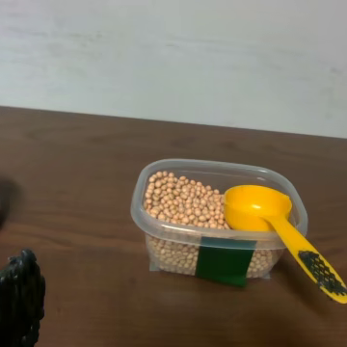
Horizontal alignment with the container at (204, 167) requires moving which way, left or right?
Right

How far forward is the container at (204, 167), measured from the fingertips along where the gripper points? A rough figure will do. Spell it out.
Twenty-five centimetres

